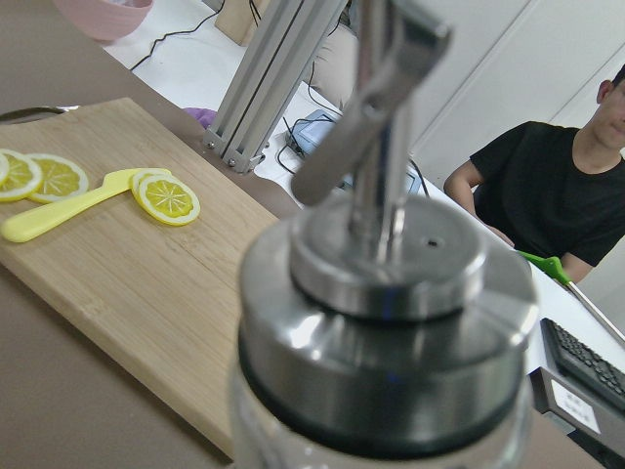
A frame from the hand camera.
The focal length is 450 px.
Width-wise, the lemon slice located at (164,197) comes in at 6 centimetres.
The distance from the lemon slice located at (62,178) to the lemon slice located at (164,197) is 8 centimetres.
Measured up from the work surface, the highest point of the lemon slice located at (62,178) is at 2 centimetres.
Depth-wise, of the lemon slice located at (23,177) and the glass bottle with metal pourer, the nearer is the glass bottle with metal pourer.
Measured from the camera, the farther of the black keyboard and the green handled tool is the green handled tool.
